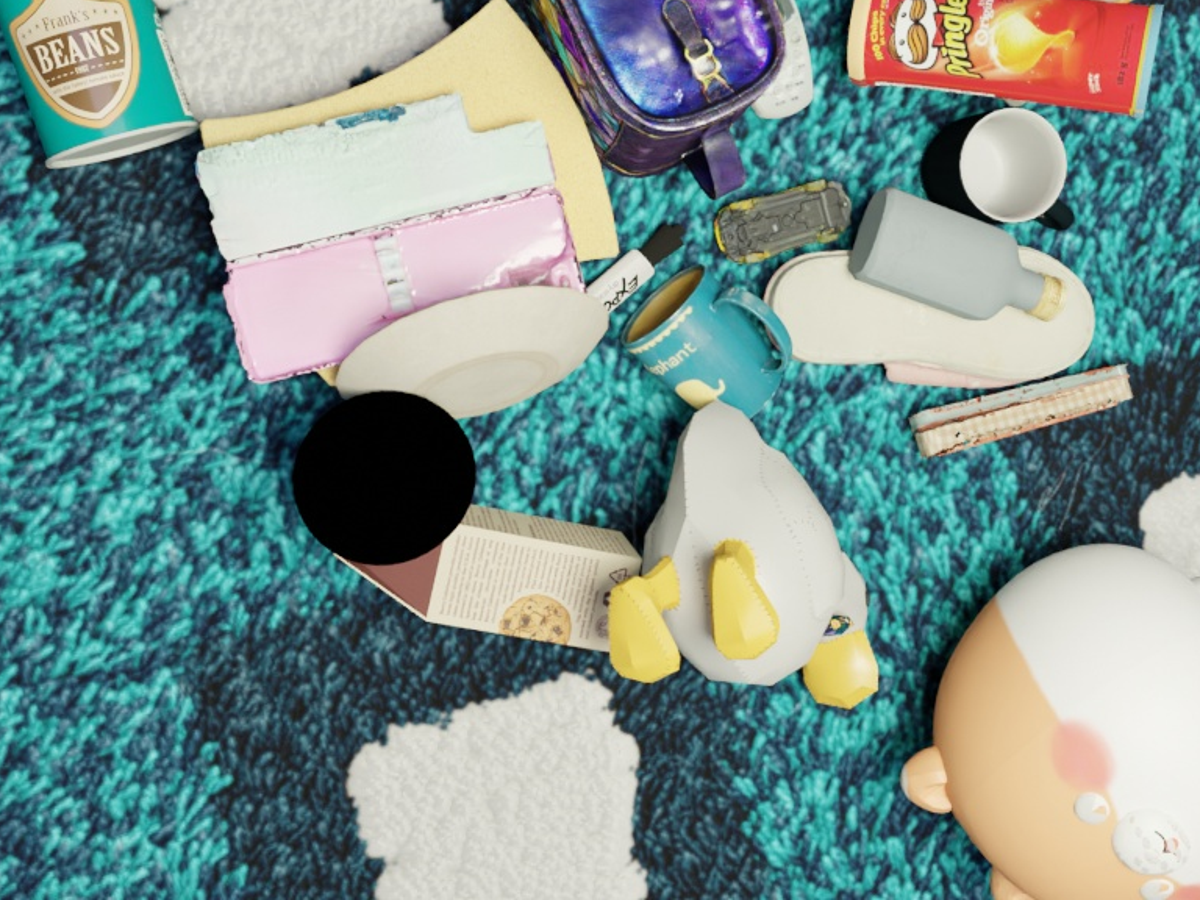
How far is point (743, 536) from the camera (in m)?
0.940
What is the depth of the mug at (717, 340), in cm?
105.1
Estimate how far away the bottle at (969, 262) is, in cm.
106.1
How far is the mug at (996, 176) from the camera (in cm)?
109.6
